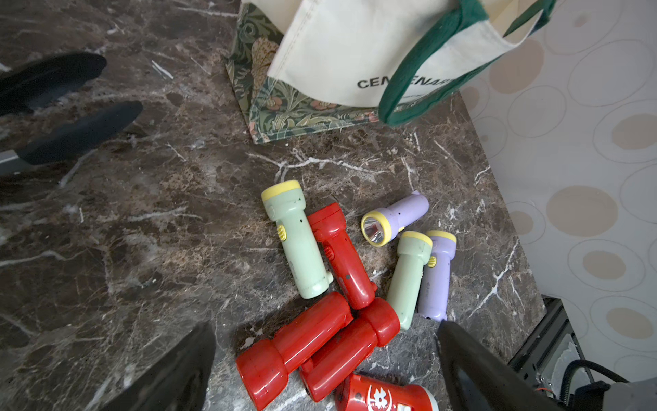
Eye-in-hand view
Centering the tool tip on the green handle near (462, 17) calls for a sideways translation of 3.3 in right.
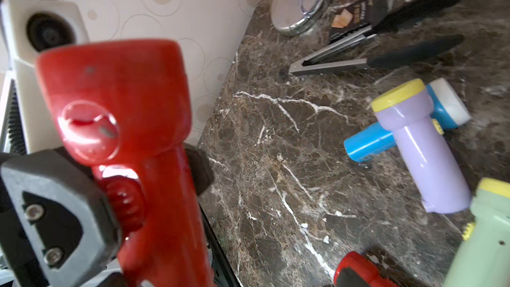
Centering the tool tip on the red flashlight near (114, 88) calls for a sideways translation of 1.4 in left.
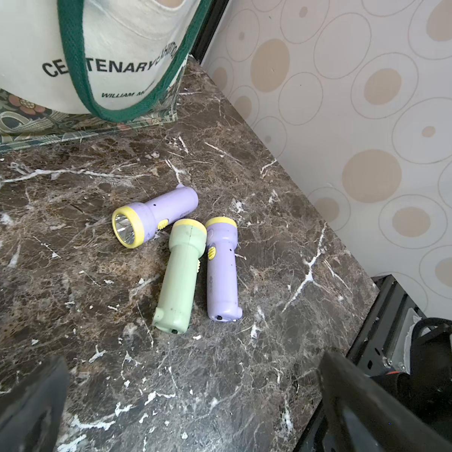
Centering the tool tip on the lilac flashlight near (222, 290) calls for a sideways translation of 1.3 in right.
